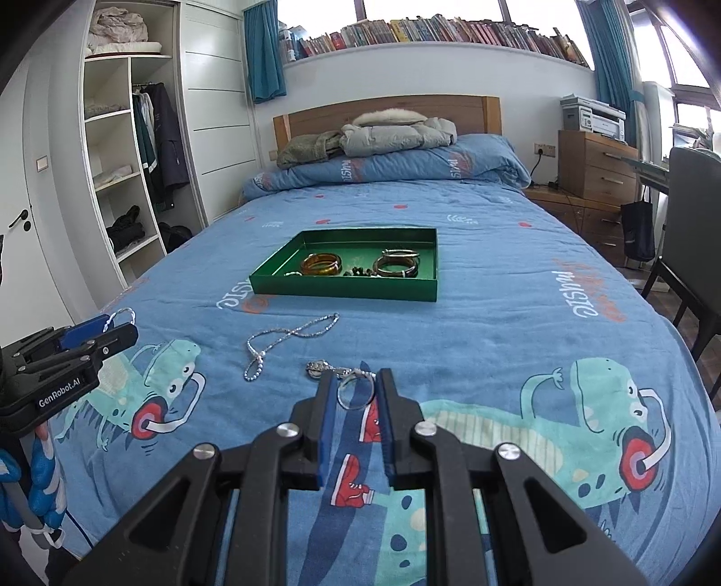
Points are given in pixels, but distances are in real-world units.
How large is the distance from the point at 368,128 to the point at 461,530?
5.076ft

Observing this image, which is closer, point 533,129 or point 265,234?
point 265,234

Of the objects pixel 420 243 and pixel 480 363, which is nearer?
pixel 480 363

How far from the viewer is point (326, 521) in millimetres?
161

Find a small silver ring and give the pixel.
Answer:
[355, 393]

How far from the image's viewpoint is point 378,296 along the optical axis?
0.393 m

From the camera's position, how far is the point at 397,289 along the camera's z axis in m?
0.380

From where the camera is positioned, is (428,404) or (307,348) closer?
(428,404)

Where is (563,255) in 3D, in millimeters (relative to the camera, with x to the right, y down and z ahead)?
(433, -100, 455)

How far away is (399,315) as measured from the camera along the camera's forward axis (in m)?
0.355

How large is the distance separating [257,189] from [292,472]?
1617 mm

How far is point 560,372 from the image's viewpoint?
0.760 feet

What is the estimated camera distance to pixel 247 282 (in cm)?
49.4

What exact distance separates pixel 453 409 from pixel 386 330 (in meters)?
0.132

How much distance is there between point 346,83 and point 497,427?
2046mm

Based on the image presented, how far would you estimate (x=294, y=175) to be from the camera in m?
1.371

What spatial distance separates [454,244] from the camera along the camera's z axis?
1.784 ft

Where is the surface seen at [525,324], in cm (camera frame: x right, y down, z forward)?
(21.6, 2.7, 30.6)
